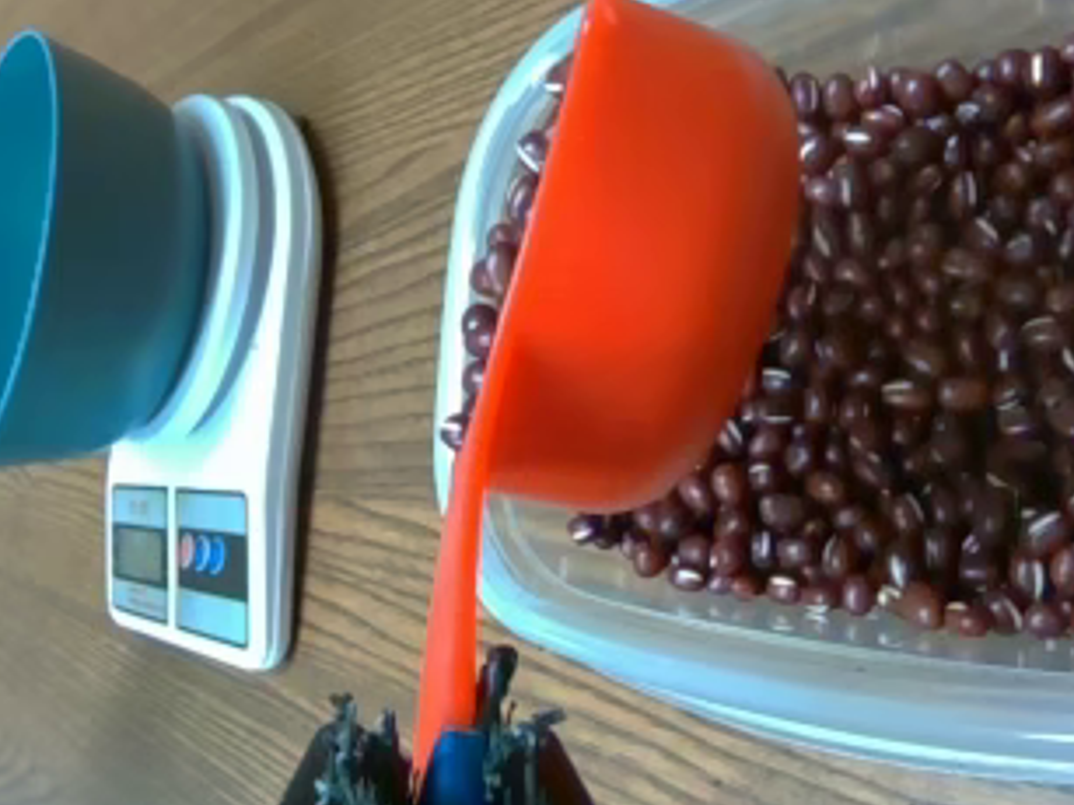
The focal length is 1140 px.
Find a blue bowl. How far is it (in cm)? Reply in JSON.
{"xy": [75, 250], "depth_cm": 36.1}
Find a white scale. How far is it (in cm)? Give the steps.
Position in the image: (197, 495)
Endpoints: (191, 647), (234, 100)
Size in pixels = √((234 − 191)² + (647 − 100)²) = 549 px
True size ≈ 20.8 cm
Depth = focal length × true size / size in pixels = 1140 × 20.8 / 549 = 43.2 cm
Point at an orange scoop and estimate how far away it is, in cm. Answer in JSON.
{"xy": [659, 246], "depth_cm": 13.0}
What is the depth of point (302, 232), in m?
0.410
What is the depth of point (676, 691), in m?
0.165
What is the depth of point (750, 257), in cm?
13.4
